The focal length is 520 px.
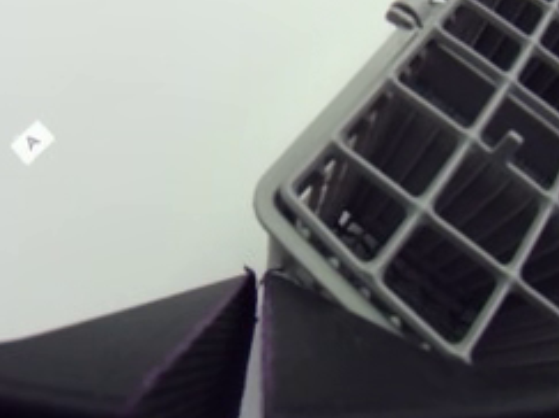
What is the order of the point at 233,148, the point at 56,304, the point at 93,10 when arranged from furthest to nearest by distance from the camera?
the point at 93,10, the point at 233,148, the point at 56,304

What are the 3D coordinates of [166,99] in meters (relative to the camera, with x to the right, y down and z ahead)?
(-0.051, -0.048, 0.226)

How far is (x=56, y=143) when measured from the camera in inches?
8.51

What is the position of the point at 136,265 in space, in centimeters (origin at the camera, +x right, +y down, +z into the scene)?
(-5.7, 2.3, 20.2)

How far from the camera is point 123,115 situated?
0.730 ft

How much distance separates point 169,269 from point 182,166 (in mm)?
45

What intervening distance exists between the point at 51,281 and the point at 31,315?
0.056ft

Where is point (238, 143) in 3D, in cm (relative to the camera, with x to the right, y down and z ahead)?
(-1.8, -2.8, 22.1)

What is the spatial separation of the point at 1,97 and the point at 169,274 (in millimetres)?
121

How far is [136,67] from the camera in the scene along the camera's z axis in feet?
0.758

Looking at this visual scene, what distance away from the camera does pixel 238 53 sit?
9.30 inches

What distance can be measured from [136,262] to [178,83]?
0.275ft

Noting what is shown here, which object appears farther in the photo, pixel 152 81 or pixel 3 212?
pixel 152 81

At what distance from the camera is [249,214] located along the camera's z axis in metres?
0.211

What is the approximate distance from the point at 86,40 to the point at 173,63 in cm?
4.8

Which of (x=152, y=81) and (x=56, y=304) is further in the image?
(x=152, y=81)

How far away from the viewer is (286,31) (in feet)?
0.795

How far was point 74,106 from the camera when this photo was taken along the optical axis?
0.731 feet

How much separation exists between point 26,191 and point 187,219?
73 millimetres

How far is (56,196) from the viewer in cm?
20.9

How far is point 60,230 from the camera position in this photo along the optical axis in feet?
0.670

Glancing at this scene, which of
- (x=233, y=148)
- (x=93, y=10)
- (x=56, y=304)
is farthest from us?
(x=93, y=10)
